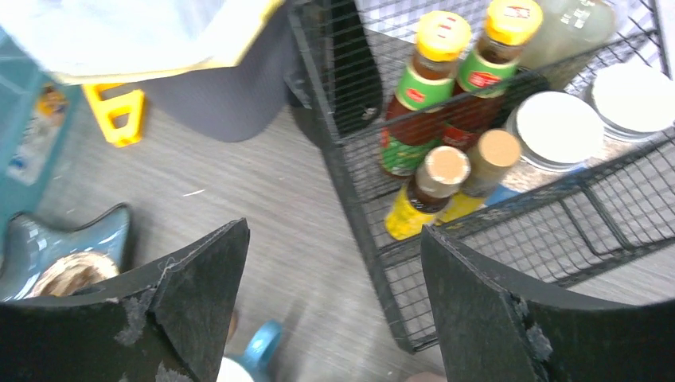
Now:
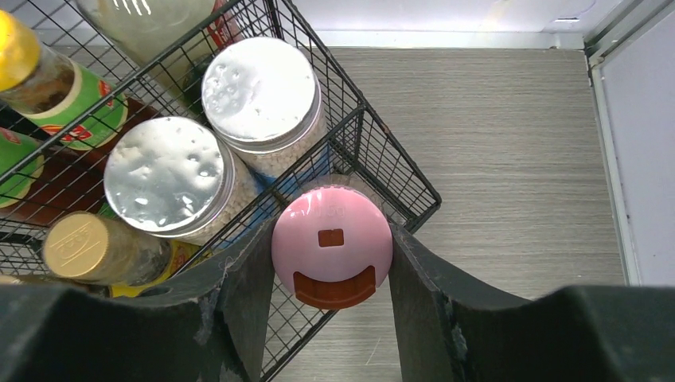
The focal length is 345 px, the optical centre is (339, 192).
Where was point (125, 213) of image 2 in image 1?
[531, 141]
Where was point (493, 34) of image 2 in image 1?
out of view
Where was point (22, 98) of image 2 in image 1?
[503, 52]
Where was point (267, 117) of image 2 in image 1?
[641, 117]
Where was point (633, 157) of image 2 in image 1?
out of view
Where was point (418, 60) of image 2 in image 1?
hidden
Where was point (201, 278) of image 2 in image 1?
on the gripper
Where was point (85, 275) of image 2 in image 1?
[500, 168]
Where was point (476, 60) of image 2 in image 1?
out of view
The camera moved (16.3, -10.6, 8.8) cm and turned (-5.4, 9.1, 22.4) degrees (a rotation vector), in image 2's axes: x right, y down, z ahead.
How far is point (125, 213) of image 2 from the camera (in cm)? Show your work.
In image 1: (531, 141)
Lens distortion: small
With the camera's turn undone = (531, 141) rotated by (5.4, -9.1, -22.4) degrees = (432, 55)
Disparity in x = 432 − 125 = 307 px
Pixels from centre = 432 − 339 = 93 px
Depth = (focal length × move right − pixels from centre × move ahead) / disparity = (345 × 16.3 − 93 × 8.8) / 307 = (5623.5 − 818.4) / 307 = 4805.1 / 307 = 15.7 cm
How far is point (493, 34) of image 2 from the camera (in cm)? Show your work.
In image 1: out of view, so can't triangulate
Depth by eye ≈ 39.1 cm
